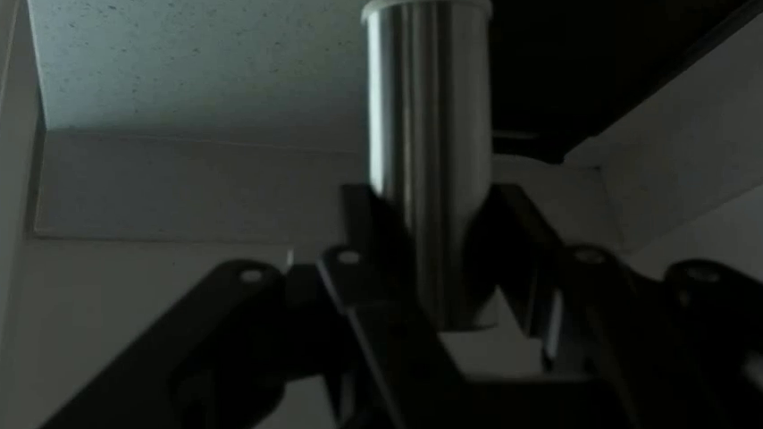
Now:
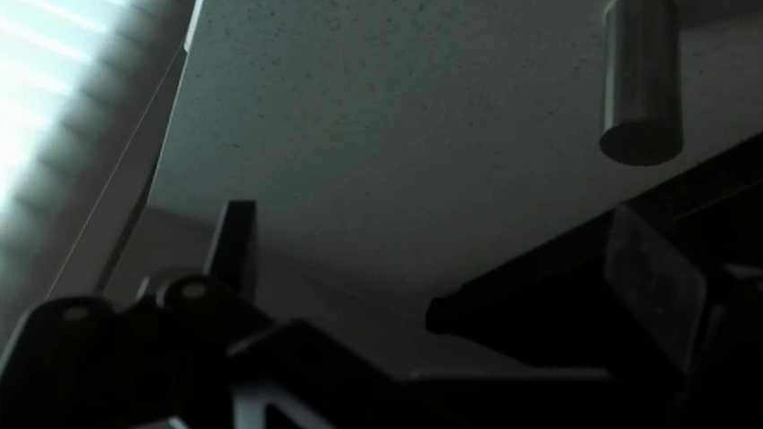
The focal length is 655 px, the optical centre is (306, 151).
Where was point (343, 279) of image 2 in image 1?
[278, 131]
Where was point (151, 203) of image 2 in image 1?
[51, 126]
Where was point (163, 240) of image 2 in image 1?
[80, 155]
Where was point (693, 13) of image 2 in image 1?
out of view
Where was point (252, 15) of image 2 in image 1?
out of view
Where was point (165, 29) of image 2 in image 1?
out of view
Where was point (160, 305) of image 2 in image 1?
on the gripper
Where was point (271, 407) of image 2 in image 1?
on the gripper
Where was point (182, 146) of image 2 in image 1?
[57, 27]
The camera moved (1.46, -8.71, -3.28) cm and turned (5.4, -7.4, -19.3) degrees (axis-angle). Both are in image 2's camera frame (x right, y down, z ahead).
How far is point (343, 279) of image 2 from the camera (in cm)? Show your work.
Same point in image 1: (278, 131)
Lens distortion: small
With the camera's turn undone = (278, 131) rotated by (-5.4, 7.4, 19.3) degrees = (359, 198)
Disparity in y = 198 − 279 = -81 px
Pixels from centre = 198 − 151 = 47 px
Depth = (focal length × move down − pixels from centre × move ahead) / disparity = (655 × (-8.71) − 47 × (-3.28)) / (-81) = (-5705.05 − (-154.16)) / (-81) = -5550.89 / (-81) = 68.5 cm
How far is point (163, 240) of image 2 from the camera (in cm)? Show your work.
Same point in image 1: (80, 155)
Lens distortion: small
With the camera's turn undone = (80, 155) rotated by (-5.4, 7.4, 19.3) degrees = (170, 156)
Disparity in y = 156 − 240 = -84 px
Pixels from centre = 156 − 151 = 5 px
Depth = (focal length × move down − pixels from centre × move ahead) / disparity = (655 × (-8.71) − 5 × (-3.28)) / (-84) = (-5705.05 − (-16.4)) / (-84) = -5688.65 / (-84) = 67.7 cm
